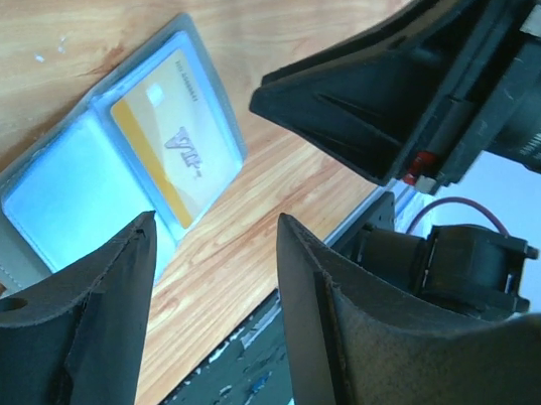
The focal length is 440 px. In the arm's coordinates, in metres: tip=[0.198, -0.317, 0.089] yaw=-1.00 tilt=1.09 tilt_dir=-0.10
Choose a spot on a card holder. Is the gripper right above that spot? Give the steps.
Card holder: at (1, 228)
Spot straight below the gripper: (97, 196)
Offset right in the image ≈ -0.042 m
Offset up in the image ≈ -0.006 m
Image right, in the arm's axes = (cos(yaw), sin(yaw)) = (cos(-1.00), sin(-1.00)) = (0.540, -0.841)
Image up, in the arm's axes = (-sin(yaw), cos(yaw)) = (0.841, 0.540)
Move = offset right · image right + offset up · image up = -0.042 · (0.540, -0.841) + (-0.006) · (0.841, 0.540) = (-0.028, 0.032) m
Target = tip + move = (0.198, -0.317) + (-0.028, 0.032) = (0.170, -0.285) m
Length of the move = √((-0.028)² + 0.032²) = 0.043 m
Lined up (within 0.02 m)? 0.043 ≥ 0.02, so no
